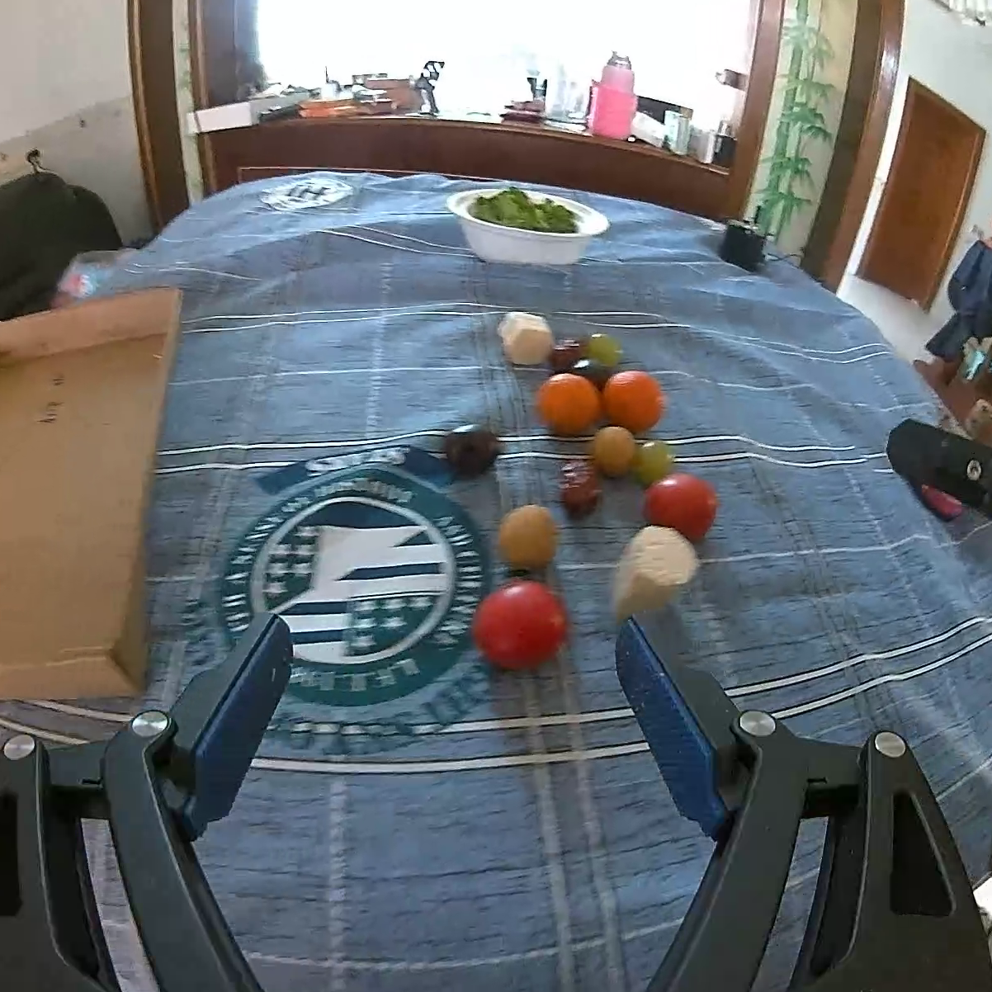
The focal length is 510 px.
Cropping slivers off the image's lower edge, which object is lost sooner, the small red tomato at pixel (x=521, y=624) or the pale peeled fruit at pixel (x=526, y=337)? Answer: The small red tomato.
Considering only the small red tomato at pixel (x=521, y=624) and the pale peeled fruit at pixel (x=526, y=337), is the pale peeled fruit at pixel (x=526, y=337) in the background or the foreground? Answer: The background.
